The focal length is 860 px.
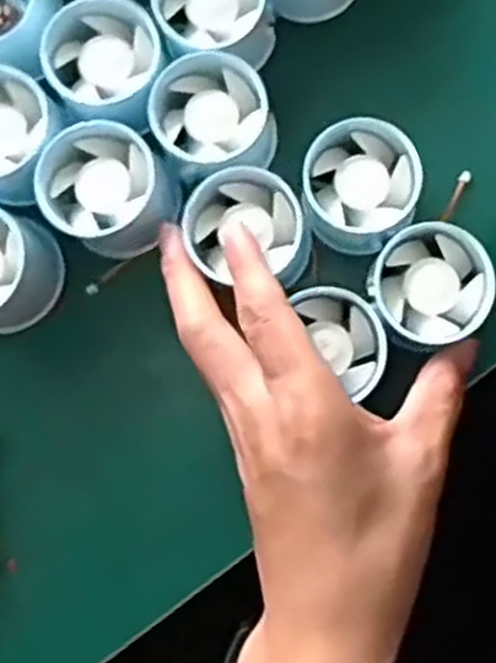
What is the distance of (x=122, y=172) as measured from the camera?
38.8 centimetres

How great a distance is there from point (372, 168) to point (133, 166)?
4.20 inches

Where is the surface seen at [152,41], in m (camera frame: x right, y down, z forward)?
(-0.043, -0.132, 0.381)

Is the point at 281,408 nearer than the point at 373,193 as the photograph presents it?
Yes

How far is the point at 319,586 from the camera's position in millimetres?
330

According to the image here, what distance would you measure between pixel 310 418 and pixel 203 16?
0.194m

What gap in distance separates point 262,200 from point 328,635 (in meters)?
0.177

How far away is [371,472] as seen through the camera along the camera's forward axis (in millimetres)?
333

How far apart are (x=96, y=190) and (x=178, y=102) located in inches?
2.14

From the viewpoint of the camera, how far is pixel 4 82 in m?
0.393

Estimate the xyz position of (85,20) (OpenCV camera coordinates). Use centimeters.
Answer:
(-7.5, -14.4, 39.0)

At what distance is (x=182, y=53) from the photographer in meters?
0.384

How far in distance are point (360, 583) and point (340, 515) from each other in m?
0.025

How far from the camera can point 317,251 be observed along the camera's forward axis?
415 millimetres

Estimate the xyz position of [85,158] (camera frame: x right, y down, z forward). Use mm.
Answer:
(-73, -79, 392)

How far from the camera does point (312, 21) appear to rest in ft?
1.374

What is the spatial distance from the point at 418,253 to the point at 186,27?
5.95 inches

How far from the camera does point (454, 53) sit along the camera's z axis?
42.4cm

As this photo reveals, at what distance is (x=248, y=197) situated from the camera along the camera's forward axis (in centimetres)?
38.4
